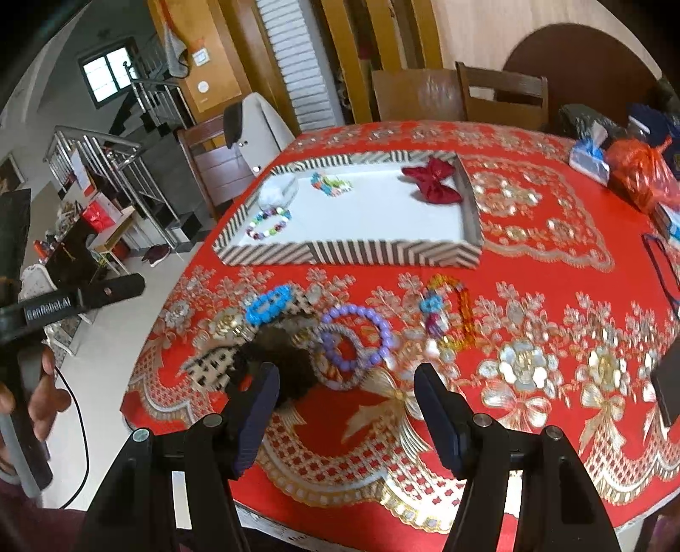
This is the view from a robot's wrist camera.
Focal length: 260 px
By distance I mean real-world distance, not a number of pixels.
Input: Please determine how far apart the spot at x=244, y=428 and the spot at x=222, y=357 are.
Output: Around 6.3 in, point to point.
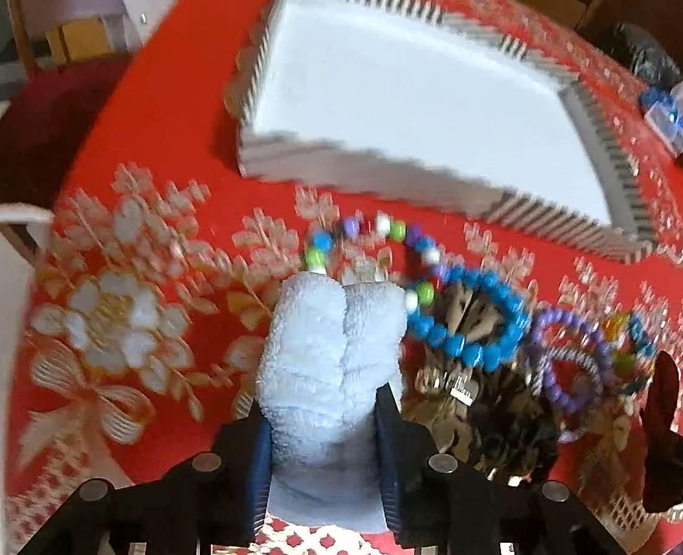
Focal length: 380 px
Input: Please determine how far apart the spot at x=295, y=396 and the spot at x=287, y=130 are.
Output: Around 6.7 in, point to point.
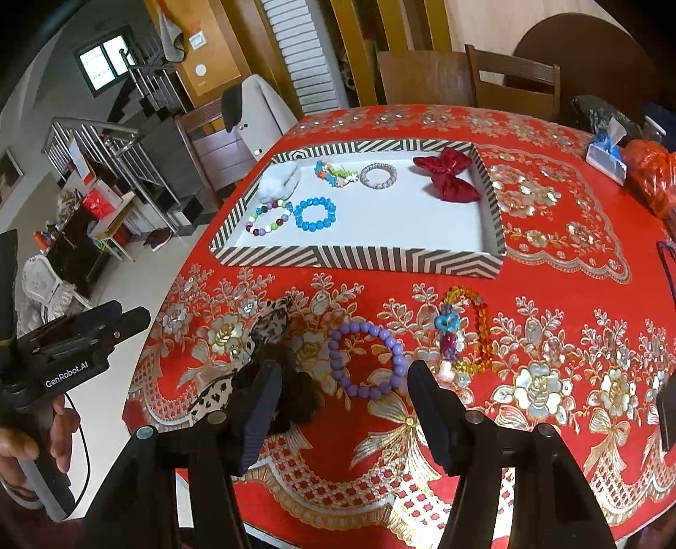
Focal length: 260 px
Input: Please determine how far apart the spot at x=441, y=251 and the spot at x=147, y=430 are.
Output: Around 8.9 in, point to point.
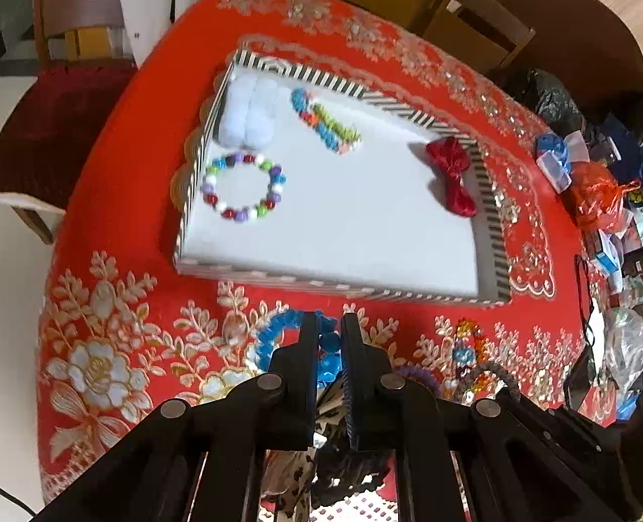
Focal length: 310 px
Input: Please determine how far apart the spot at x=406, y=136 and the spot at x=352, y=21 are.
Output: Around 10.9 in, point to point.
